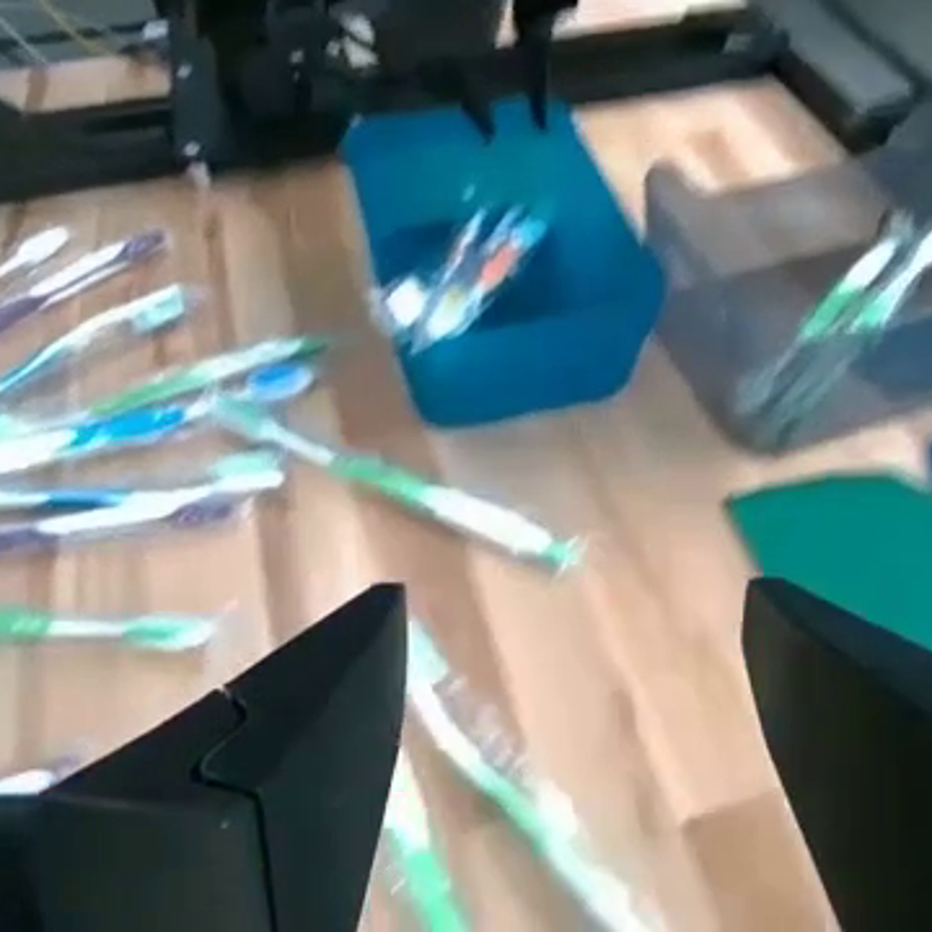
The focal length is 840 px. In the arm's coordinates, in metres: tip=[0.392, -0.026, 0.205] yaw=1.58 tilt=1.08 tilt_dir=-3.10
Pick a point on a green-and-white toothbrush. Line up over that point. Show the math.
Green-and-white toothbrush: at (441, 506)
Going straight down, the gripper lands: below the picture
Offset right in the picture: about -0.053 m
Offset up in the picture: about 0.176 m
Picture right, in the arm's axes = (cos(yaw), sin(yaw)) = (cos(1.58), sin(1.58)) = (-0.009, 1.000)
Picture up, in the arm's axes = (-sin(yaw), cos(yaw)) = (-1.000, -0.009)
Move = offset right * picture right + offset up * picture up = -0.053 * (-0.009, 1.000) + 0.176 * (-1.000, -0.009) = (-0.176, -0.055) m
New position = tip + move = (0.392, -0.026) + (-0.176, -0.055) = (0.216, -0.081) m
Distance to move = sqrt((-0.176)^2 + (-0.055)^2) = 0.184 m
Lined up before the move (within 0.02 m)? 0.184 >= 0.02, so no
